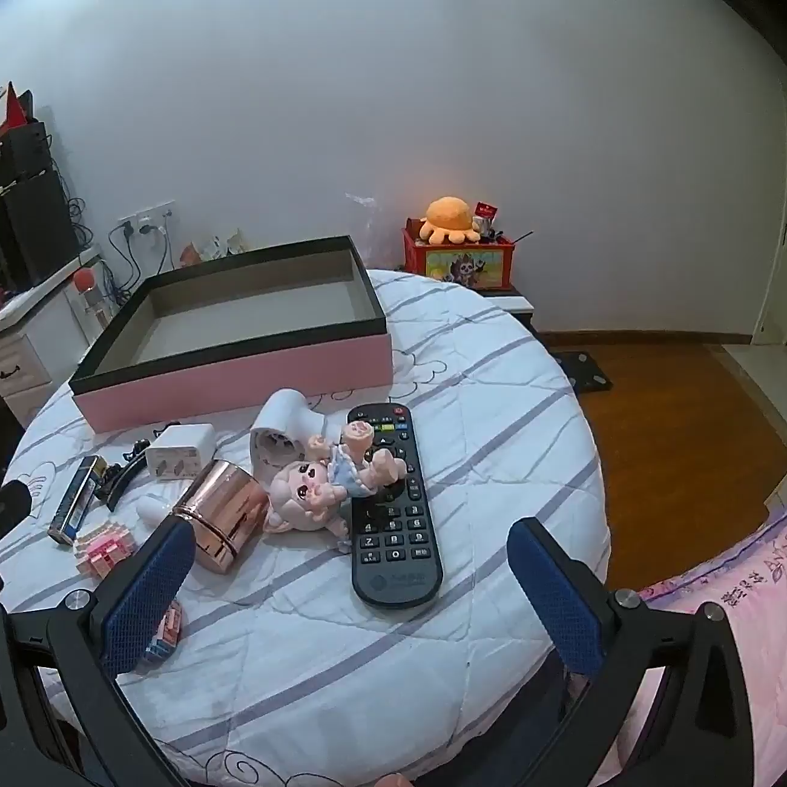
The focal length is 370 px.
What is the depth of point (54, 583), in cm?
18.2
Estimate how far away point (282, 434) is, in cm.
21.4
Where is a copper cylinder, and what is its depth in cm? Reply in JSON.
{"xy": [223, 503], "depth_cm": 19.1}
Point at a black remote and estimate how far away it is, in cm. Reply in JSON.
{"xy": [398, 569], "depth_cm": 17.5}
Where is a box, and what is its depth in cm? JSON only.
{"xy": [256, 345], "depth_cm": 26.9}
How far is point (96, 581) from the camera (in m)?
0.187
